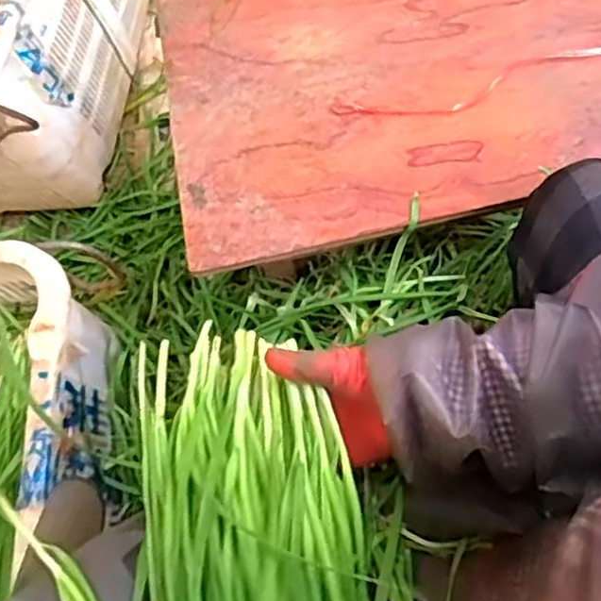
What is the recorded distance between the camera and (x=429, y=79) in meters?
0.66

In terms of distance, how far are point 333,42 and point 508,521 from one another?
20.34 inches

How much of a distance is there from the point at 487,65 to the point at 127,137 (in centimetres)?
72.6

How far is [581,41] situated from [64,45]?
735 millimetres

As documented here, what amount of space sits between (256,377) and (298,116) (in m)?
0.33

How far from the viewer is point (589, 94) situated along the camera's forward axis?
0.62 meters

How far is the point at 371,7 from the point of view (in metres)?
0.70

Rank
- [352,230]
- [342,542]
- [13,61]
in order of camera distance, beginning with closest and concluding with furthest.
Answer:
[342,542] < [352,230] < [13,61]

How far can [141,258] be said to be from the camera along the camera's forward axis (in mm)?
979

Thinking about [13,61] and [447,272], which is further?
[13,61]

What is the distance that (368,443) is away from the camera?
0.46m

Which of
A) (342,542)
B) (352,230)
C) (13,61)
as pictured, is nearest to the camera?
(342,542)

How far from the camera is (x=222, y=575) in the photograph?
0.36m

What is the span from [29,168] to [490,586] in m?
0.83

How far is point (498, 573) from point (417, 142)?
396 mm

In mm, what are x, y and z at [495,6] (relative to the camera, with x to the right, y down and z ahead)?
(235, -353, 693)

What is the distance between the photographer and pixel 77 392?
68.3 centimetres

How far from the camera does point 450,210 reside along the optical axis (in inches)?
23.68

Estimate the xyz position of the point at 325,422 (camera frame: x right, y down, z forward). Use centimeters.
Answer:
(2.1, 7.8, 44.5)

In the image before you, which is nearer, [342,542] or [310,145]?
[342,542]

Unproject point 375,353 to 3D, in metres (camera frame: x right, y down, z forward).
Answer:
(0.055, 0.033, 0.437)

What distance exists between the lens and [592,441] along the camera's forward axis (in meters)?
0.39
